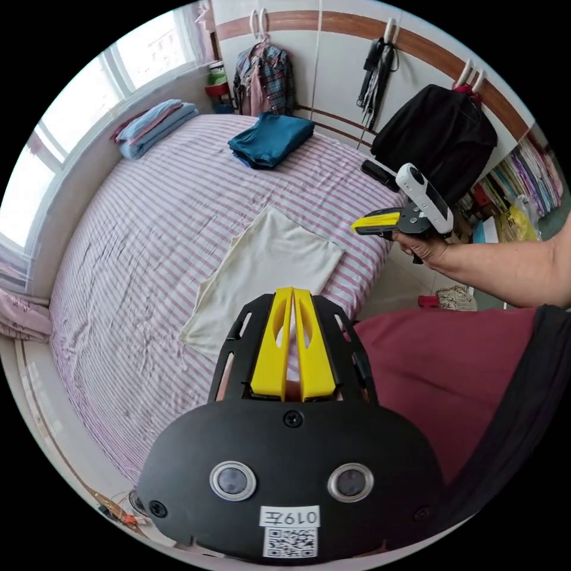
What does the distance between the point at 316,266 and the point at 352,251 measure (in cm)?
13.4

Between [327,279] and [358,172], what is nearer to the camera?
[327,279]

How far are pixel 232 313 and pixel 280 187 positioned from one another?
19.41 inches

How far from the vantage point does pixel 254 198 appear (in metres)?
0.57

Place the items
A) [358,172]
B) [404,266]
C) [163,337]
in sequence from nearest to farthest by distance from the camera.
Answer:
[163,337] → [358,172] → [404,266]

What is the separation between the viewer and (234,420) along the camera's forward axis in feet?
0.14

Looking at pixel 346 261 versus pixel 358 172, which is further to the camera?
pixel 358 172

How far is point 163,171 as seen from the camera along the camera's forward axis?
2.018 ft

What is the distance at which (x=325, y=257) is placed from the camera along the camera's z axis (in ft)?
1.66

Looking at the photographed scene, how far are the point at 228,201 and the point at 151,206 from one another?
421 mm

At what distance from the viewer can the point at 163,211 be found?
0.57 metres

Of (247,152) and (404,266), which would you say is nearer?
(247,152)

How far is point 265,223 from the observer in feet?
1.75

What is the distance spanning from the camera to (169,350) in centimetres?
48.5

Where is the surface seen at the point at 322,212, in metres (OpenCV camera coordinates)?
(0.125, -0.271, 0.549)

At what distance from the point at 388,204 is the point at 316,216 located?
321 mm

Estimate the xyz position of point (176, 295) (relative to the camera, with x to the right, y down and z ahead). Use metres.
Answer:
(-0.388, 0.023, 0.511)

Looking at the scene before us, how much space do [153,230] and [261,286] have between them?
22.15 inches

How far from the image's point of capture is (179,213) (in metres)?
0.57

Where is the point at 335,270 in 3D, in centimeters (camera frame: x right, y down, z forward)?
(15.0, -5.6, 50.8)

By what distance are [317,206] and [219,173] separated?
0.47 meters

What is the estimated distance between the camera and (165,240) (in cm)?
54.8

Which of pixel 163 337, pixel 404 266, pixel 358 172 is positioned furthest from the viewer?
pixel 404 266
